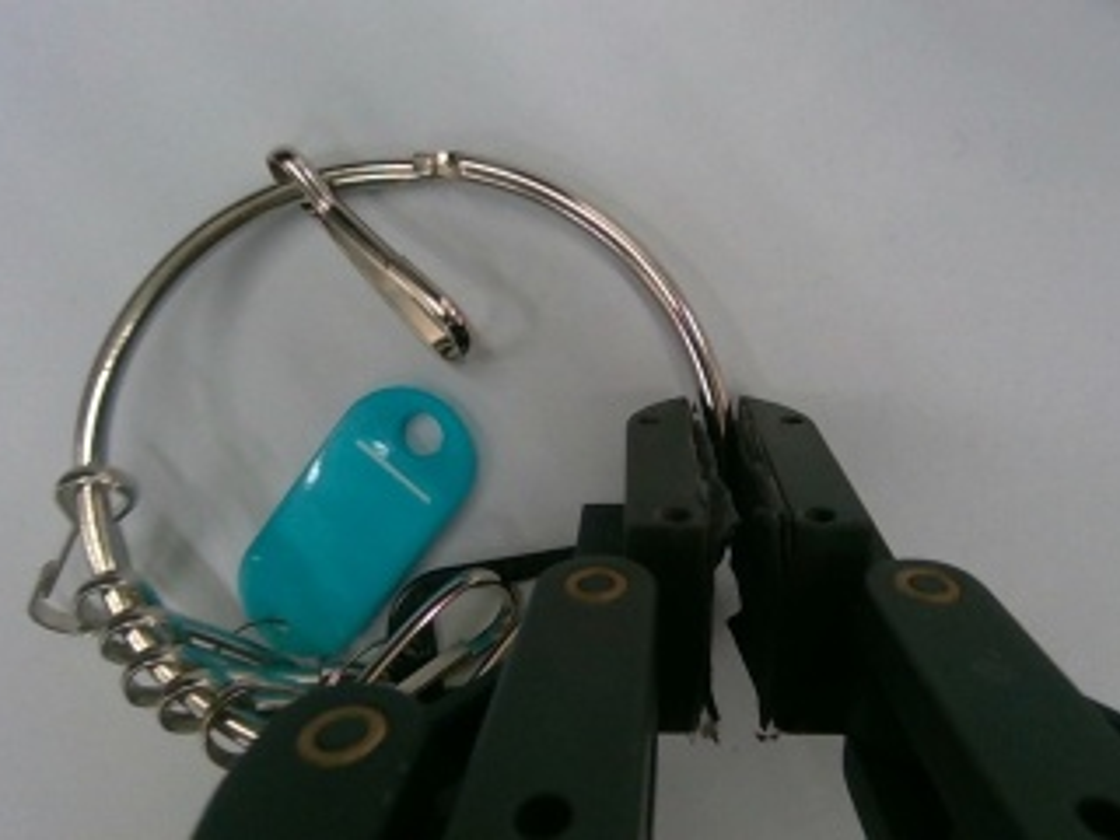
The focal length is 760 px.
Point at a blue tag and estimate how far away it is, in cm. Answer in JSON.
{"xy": [362, 523], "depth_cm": 11.4}
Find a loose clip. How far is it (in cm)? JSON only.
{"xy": [372, 253], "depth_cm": 10.8}
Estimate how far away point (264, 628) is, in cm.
11.6
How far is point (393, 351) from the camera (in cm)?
11.4
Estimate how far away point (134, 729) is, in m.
0.129
